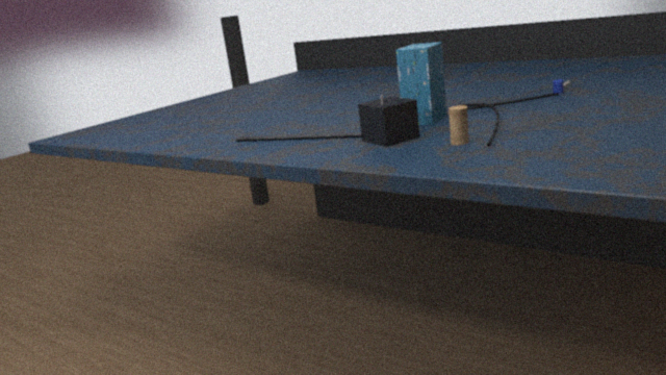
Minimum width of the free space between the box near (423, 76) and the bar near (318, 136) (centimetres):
7.4
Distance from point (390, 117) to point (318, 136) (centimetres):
18.4
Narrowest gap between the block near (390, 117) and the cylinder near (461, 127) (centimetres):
7.5
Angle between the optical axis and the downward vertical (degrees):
72
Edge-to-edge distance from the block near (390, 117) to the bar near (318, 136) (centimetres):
0.9
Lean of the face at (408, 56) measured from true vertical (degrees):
0
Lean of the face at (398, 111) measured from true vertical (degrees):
0
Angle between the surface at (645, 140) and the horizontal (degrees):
0
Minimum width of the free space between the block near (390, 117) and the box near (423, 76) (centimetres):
5.4
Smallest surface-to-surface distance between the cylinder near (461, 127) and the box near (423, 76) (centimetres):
13.9
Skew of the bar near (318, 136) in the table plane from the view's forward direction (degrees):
67
